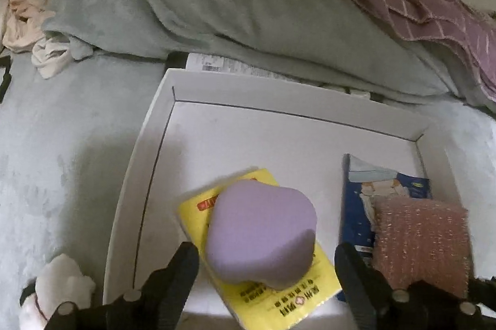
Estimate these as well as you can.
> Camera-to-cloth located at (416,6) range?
approximately 8.5 inches
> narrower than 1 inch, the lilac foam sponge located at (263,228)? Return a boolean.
false
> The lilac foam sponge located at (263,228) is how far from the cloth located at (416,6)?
approximately 12.9 inches
